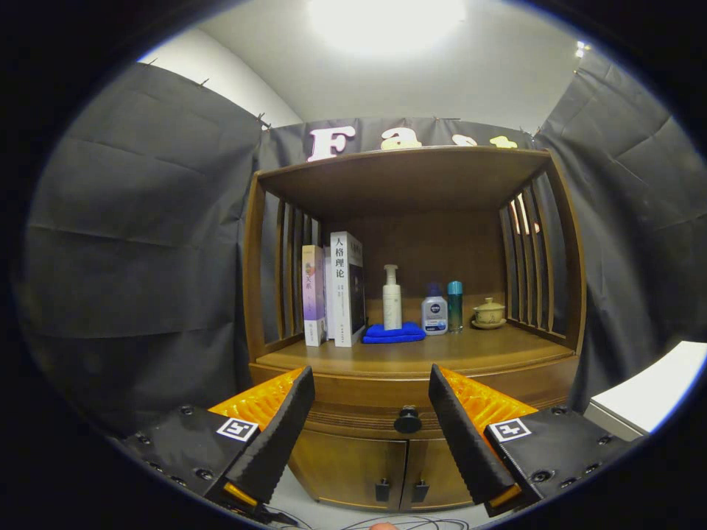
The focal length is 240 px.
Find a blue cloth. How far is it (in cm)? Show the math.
Position in the image: (409, 333)
Endpoints: (365, 335), (423, 330)
Size in the image = √((423 - 365)² + (335 - 330)²) = 58 px
True size ≈ 12.1 cm
Distance = focal length · true size / size in the image = 240 · 12.1 / 58 = 50.1 cm
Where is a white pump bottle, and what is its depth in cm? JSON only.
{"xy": [389, 289], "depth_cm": 55.2}
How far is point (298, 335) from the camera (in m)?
0.492
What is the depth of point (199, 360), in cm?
62.4
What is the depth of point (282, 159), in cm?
113.1
